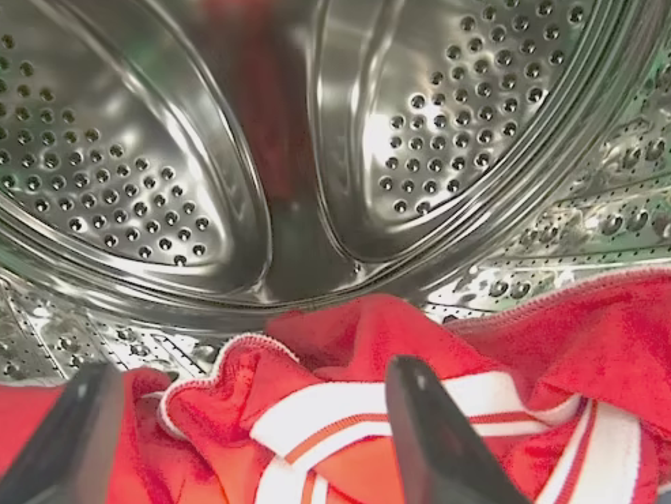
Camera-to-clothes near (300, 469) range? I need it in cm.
19.3 cm
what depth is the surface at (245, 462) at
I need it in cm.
19.7 cm
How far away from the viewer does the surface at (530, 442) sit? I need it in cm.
17.7 cm
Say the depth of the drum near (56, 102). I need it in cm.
43.4 cm
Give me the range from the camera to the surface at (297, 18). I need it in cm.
40.7 cm
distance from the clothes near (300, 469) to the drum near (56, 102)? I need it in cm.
34.0 cm
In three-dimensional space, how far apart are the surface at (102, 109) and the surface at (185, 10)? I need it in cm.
8.8 cm
